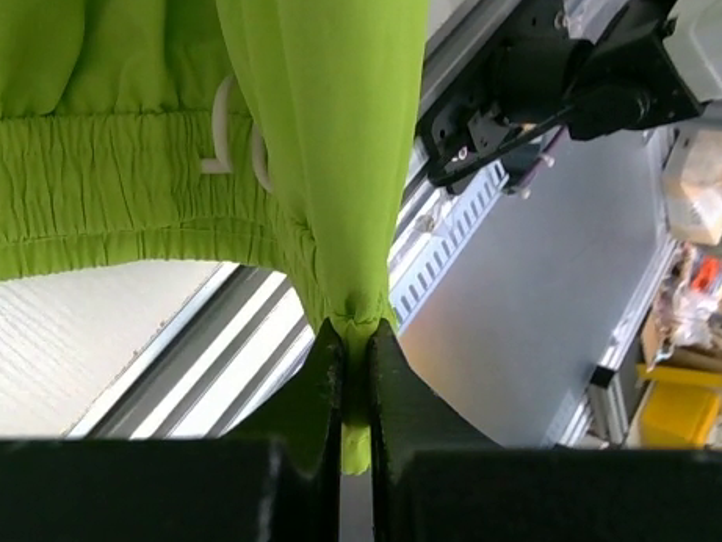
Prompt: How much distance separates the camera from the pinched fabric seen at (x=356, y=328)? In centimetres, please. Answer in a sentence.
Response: In camera coordinates, the pinched fabric seen at (x=356, y=328) has a depth of 13.0 cm.

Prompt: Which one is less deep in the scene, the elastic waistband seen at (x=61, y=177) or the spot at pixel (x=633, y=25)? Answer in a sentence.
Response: Looking at the elastic waistband seen at (x=61, y=177) and the spot at pixel (x=633, y=25), the camera sits closer to the elastic waistband seen at (x=61, y=177).

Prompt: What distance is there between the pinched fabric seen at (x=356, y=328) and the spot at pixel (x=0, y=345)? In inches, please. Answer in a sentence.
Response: The distance from the pinched fabric seen at (x=356, y=328) to the spot at pixel (x=0, y=345) is 7.2 in.

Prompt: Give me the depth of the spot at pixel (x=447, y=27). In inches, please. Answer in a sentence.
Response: The spot at pixel (x=447, y=27) has a depth from the camera of 16.1 in.

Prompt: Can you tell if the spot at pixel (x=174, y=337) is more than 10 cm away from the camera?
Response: Yes

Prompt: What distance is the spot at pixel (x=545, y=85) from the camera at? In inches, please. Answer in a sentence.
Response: The distance between the lens and the spot at pixel (x=545, y=85) is 16.0 in.

